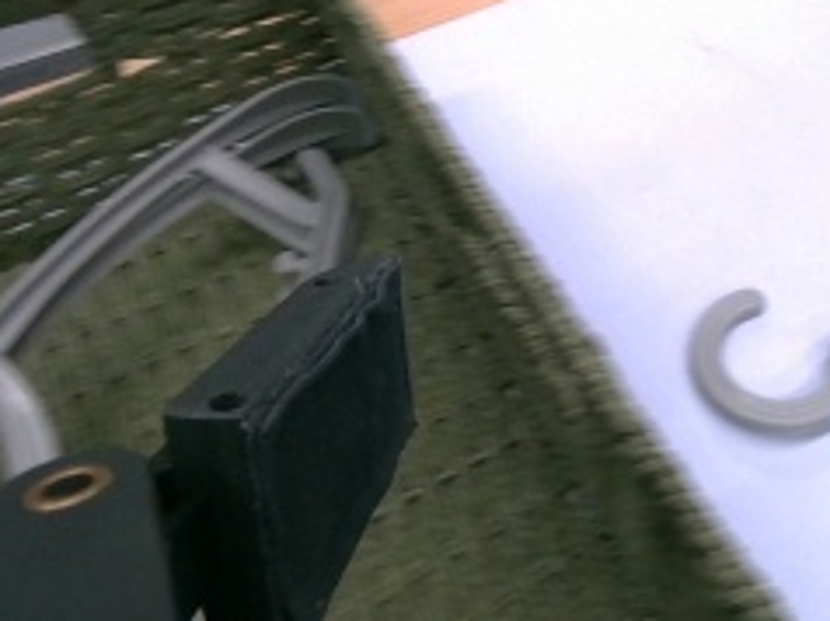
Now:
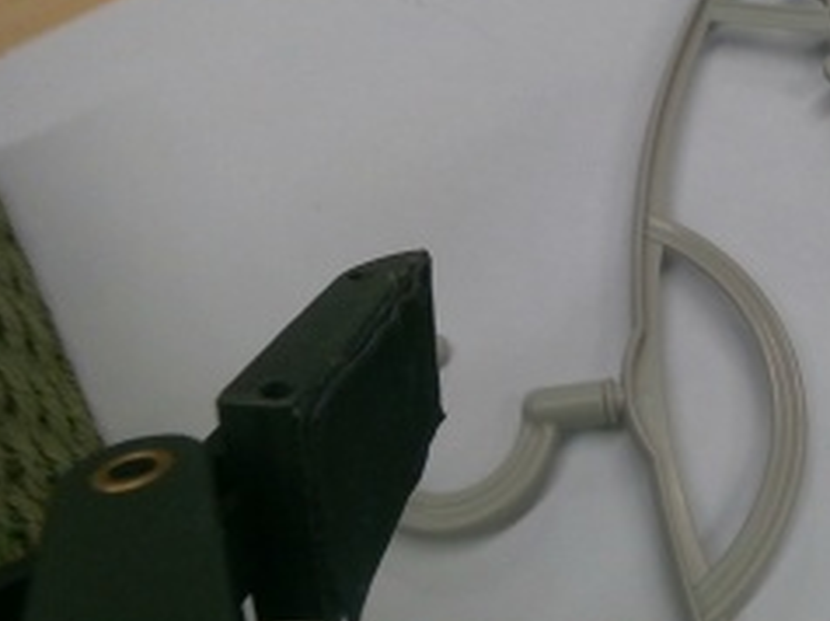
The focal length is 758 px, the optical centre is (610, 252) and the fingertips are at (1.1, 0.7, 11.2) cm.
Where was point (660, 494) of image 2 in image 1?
out of view
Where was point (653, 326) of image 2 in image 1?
out of view
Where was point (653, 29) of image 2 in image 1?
out of view
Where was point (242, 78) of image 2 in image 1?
[570, 87]
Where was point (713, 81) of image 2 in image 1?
out of view
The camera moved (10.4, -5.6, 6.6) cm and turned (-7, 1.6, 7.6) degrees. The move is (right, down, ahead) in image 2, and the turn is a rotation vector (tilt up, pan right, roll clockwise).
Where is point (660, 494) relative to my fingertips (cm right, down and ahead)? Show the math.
Match in image 1: out of view, so can't triangulate
Depth: about 21.1 cm
Right of the camera = (x - centre x) * depth / focal length = (660 - 610) * 21.1 / 758 = 1.4 cm
Down from the camera = (y - centre y) * depth / focal length = (494 - 252) * 21.1 / 758 = 6.7 cm
Offset = (right, down, depth) - fingertips = (1.4, 6.7, 21.1) - (1.1, 0.7, 11.2) = (0.3, 6.0, 9.9) cm
Between the fingers? no
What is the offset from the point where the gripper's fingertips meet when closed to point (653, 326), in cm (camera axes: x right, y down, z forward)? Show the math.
Match in image 1: out of view, so can't triangulate
Depth: about 23.7 cm
Right of the camera = (x - centre x) * depth / focal length = (653 - 610) * 23.7 / 758 = 1.3 cm
Down from the camera = (y - centre y) * depth / focal length = (326 - 252) * 23.7 / 758 = 2.3 cm
Offset = (right, down, depth) - fingertips = (1.3, 2.3, 23.7) - (1.1, 0.7, 11.2) = (0.2, 1.6, 12.5) cm
Between the fingers? no
